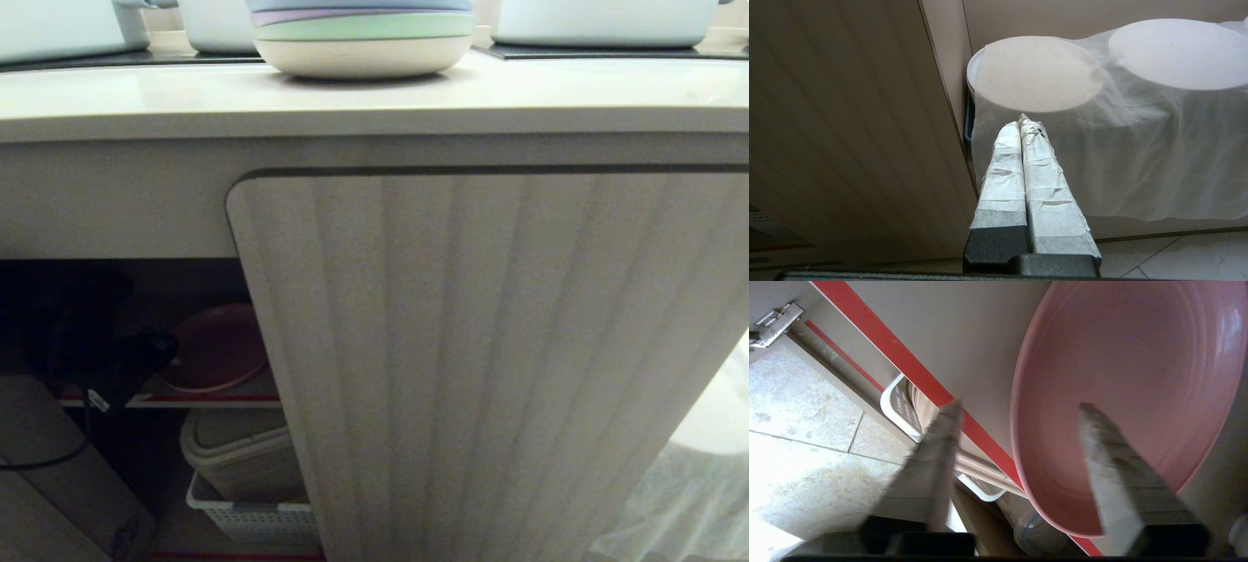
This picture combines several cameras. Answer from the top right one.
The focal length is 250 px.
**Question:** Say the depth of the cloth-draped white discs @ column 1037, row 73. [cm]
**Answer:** 41.1 cm

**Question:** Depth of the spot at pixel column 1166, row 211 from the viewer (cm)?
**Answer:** 51.8 cm

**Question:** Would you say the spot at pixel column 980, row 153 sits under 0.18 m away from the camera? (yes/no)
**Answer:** no

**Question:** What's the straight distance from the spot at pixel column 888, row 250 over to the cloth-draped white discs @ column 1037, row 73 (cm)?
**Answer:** 67.0 cm

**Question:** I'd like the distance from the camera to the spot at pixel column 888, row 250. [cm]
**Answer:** 73.0 cm

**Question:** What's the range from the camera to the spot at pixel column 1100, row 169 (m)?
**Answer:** 0.412 m

